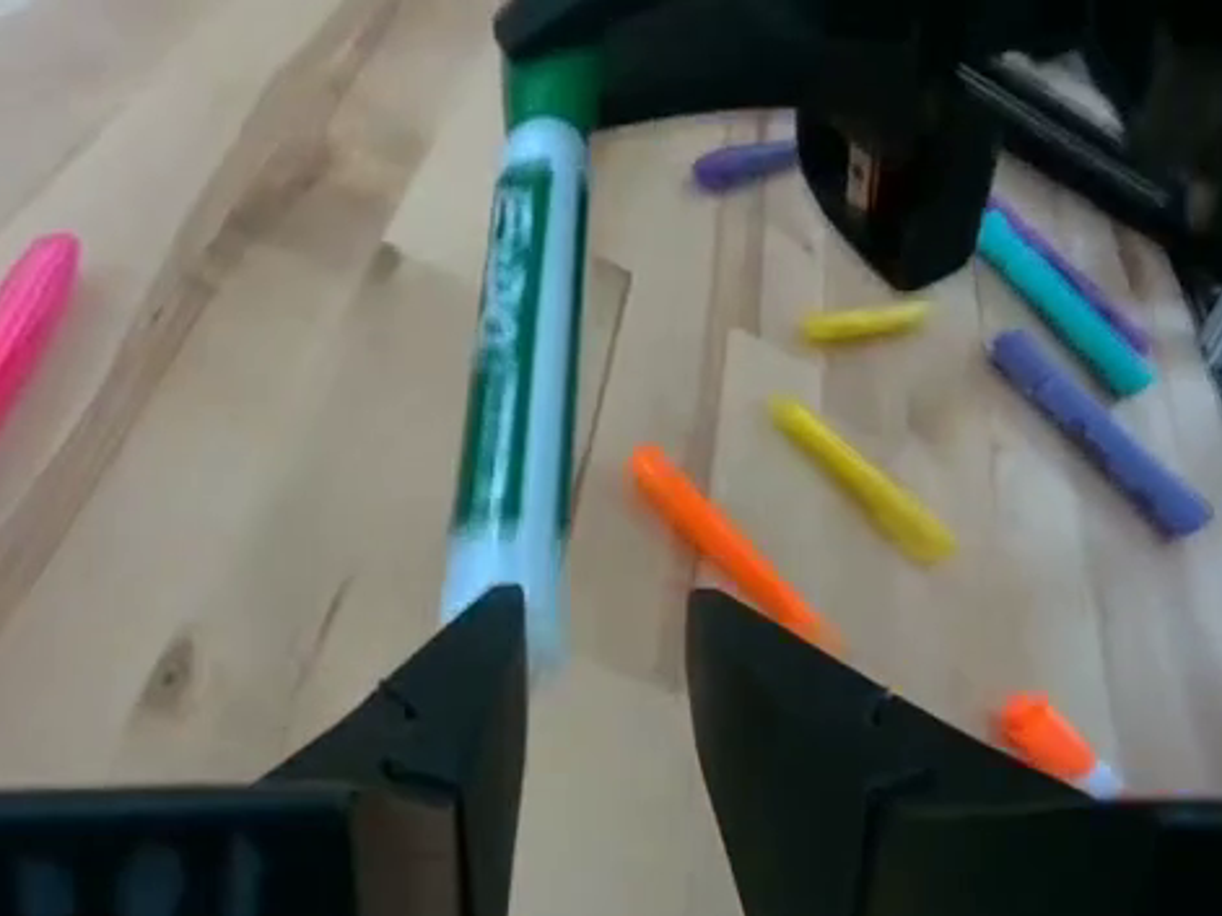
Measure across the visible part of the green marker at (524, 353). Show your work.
Actual size ≈ 1.7 cm
Endpoints: (474, 350), (581, 357)
Size in the image = √((581 - 474)² + (357 - 350)²) = 107 px
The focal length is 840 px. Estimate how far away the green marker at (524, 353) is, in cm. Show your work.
Distance from the camera = focal length · actual size / size in the image = 840 · 1.7 / 107 = 13.3 cm
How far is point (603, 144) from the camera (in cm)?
35.4
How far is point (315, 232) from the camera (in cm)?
26.7
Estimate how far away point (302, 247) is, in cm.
26.2
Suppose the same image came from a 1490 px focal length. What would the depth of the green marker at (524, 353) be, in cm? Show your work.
Distance from the camera = focal length · actual size / size in the image = 1490 · 1.7 / 107 = 23.7 cm
